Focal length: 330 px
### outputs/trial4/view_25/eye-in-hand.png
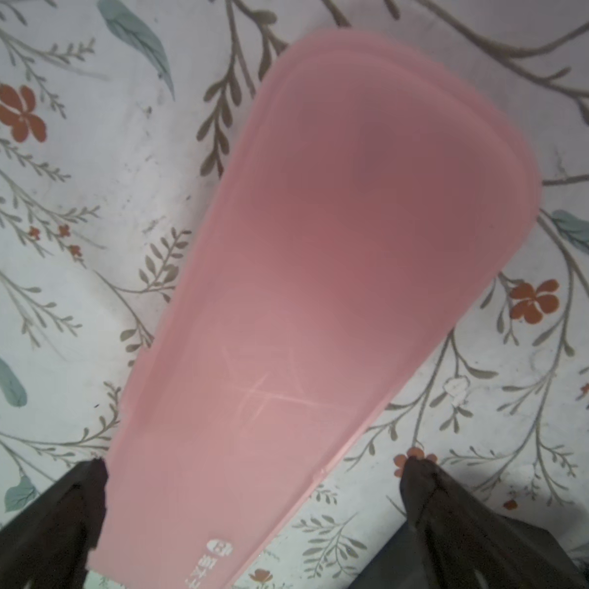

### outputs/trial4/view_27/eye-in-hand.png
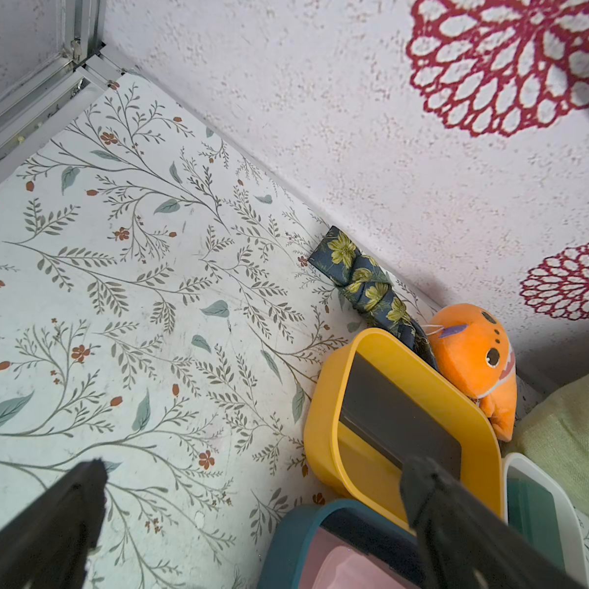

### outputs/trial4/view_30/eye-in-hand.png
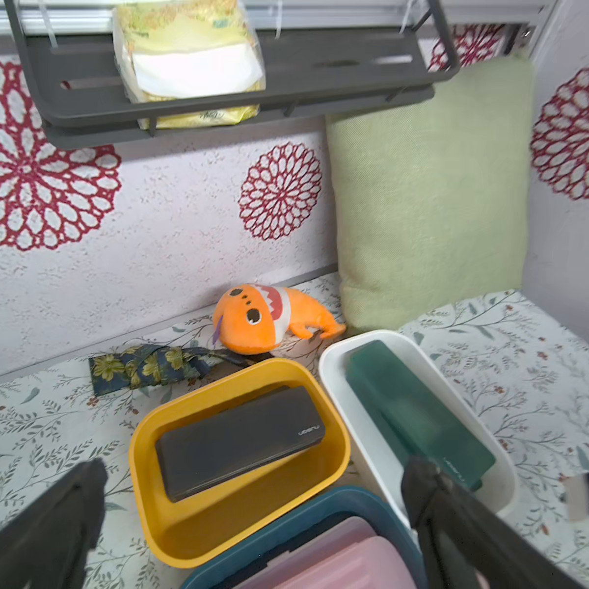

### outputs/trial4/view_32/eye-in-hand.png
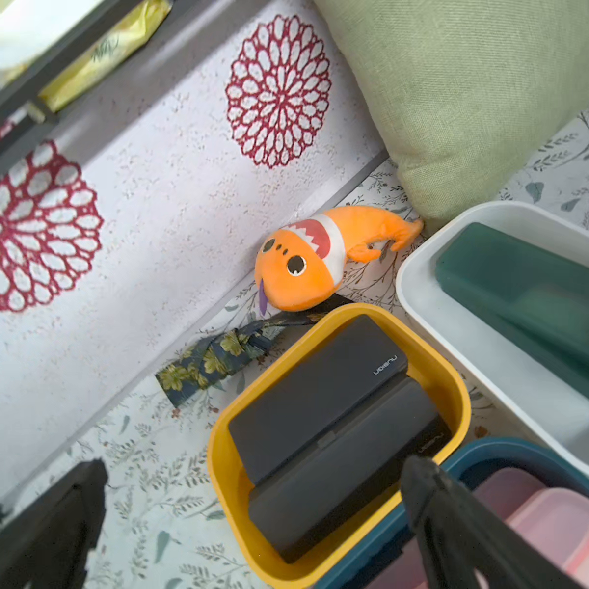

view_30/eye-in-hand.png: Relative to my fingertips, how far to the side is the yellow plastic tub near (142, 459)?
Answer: Probably 14.0 cm to the left.
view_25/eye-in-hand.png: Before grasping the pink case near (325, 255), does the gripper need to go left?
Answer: Nope
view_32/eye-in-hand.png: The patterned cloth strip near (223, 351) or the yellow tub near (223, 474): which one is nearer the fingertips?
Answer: Closer one's the yellow tub.
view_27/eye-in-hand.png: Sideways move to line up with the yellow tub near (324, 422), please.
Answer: 5.6 cm to the right or so.
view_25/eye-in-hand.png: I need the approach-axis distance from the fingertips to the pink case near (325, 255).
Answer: 3.1 cm along the approach axis.
